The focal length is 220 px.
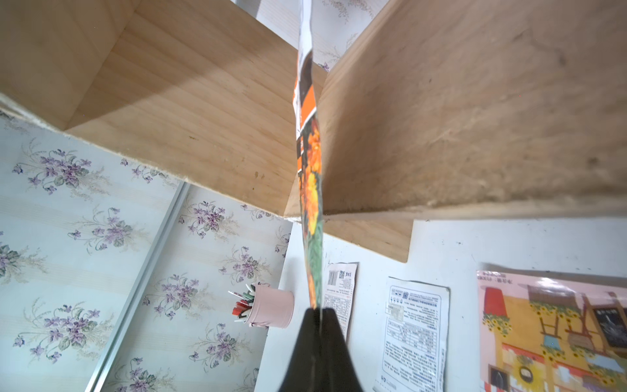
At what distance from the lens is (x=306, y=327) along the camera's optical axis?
0.267 feet

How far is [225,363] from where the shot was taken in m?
0.682

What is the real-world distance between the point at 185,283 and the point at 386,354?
62.1cm

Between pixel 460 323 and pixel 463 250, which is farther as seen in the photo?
pixel 463 250

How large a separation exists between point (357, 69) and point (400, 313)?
307 millimetres

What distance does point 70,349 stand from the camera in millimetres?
537

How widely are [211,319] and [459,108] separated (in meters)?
0.818

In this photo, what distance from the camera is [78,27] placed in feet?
0.521

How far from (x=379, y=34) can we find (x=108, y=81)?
244 millimetres

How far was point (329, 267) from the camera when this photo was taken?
1.706ft

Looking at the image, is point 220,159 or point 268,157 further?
point 268,157

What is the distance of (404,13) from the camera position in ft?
0.550

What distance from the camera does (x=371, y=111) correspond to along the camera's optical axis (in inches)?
6.23

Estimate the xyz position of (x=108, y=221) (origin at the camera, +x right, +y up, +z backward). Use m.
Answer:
(-0.588, -0.072, -0.622)

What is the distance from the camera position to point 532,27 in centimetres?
8.0

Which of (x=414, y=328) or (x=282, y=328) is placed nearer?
(x=414, y=328)

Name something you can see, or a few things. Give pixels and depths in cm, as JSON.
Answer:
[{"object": "pale wooden shelf", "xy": [475, 119], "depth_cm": 8.7}, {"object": "seed bag", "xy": [309, 152], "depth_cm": 10.5}]

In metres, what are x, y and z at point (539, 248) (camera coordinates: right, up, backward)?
(0.224, -0.050, -0.220)
